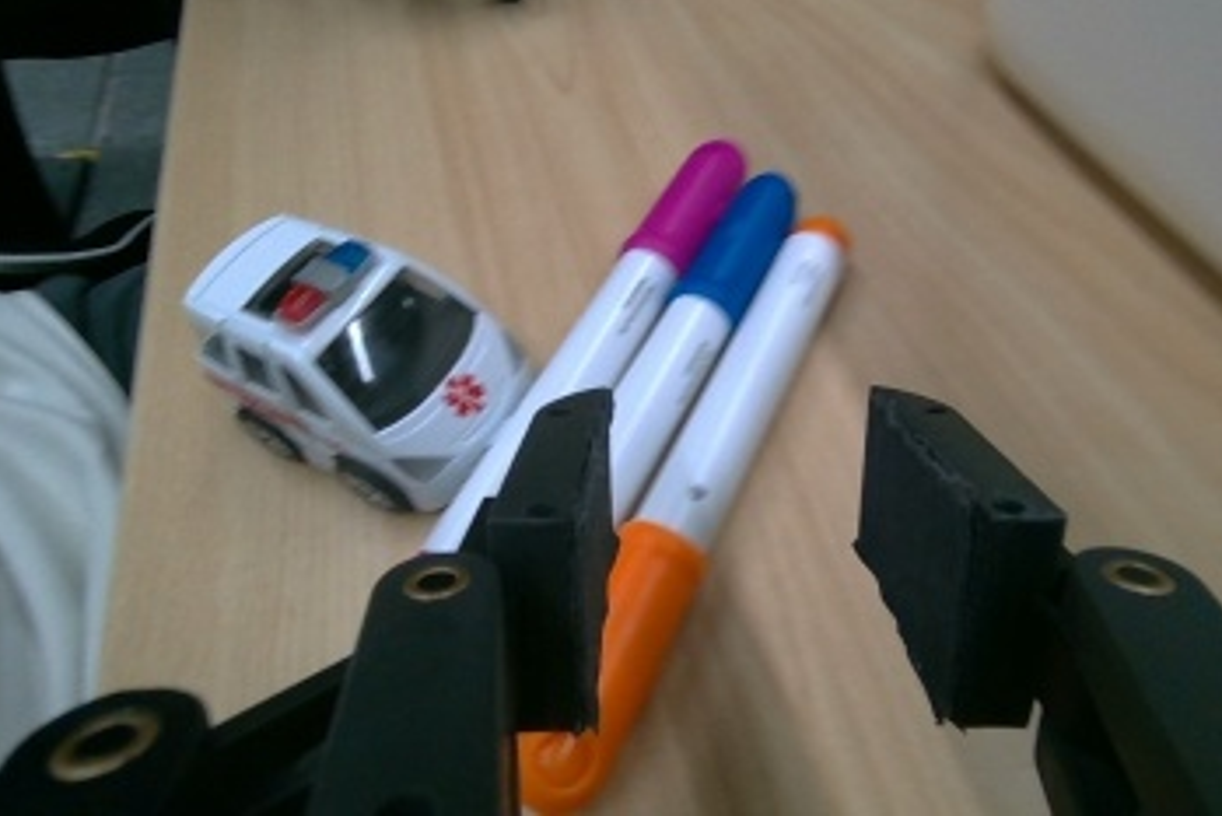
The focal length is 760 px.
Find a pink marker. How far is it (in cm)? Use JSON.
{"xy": [611, 330], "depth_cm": 16.0}
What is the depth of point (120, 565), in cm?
15.2
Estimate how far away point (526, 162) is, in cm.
21.8
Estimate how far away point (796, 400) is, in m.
0.17
